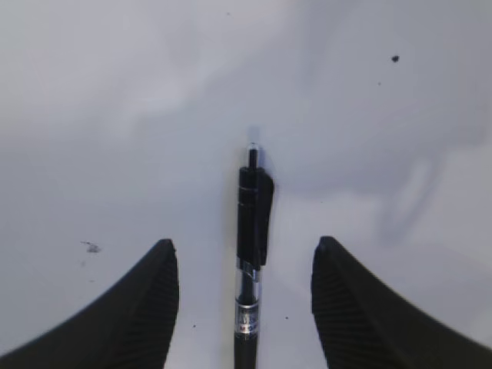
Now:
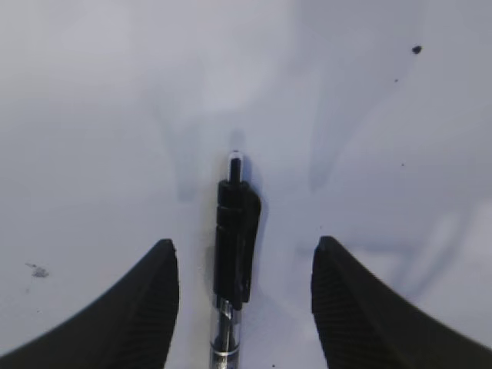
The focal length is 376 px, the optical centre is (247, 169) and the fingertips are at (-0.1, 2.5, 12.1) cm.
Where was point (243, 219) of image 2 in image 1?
[259, 197]
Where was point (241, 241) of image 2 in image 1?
[258, 214]
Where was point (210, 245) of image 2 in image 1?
[234, 218]
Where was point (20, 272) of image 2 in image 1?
[76, 248]
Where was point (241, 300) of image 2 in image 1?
[259, 263]
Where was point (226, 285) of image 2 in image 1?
[247, 251]
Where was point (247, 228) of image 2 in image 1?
[262, 204]
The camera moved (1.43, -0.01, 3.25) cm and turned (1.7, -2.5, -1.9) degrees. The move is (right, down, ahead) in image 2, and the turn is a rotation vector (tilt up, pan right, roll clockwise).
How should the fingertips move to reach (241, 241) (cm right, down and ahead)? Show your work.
Same point in image 1: (258, 214)
Lens distortion: small
Corrected for the turn = (258, 214) rotated by (-1.7, 2.5, 1.9) degrees = (273, 226)
Disparity in x = 273 − 241 = 32 px
Pixels from centre = 273 − 247 = 26 px
Depth = (focal length × move right − pixels from centre × move ahead) / disparity = (376 × 1.43 − 26 × 3.25) / 32 = (537.68 − 84.5) / 32 = 453.18 / 32 = 14.2 cm
Right of the camera = (x − centre x) × depth / focal length = (241 − 247) × 14.2 / 376 = -0.2 cm
Down from the camera = (y − centre y) × depth / focal length = (241 − 169) × 14.2 / 376 = 2.7 cm
Offset = (right, down, depth) − fingertips = (-0.2, 2.7, 14.2) − (-0.1, 2.5, 12.1) = (-0.1, 0.2, 2.1) cm
Between the fingers? no
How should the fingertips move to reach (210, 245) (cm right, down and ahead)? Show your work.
Same point in image 1: (234, 218)
Lens distortion: small
Corrected for the turn = (234, 218) rotated by (-1.7, 2.5, 1.9) degrees = (249, 229)
Disparity in x = 249 − 210 = 39 px
Pixels from centre = 249 − 247 = 2 px
Depth = (focal length × move right − pixels from centre × move ahead) / disparity = (376 × 1.43 − 2 × 3.25) / 39 = (537.68 − 6.5) / 39 = 531.18 / 39 = 13.6 cm
Right of the camera = (x − centre x) × depth / focal length = (210 − 247) × 13.6 / 376 = -1.3 cm
Down from the camera = (y − centre y) × depth / focal length = (245 − 169) × 13.6 / 376 = 2.7 cm
Offset = (right, down, depth) − fingertips = (-1.3, 2.7, 13.6) − (-0.1, 2.5, 12.1) = (-1.2, 0.2, 1.5) cm
Between the fingers? maybe
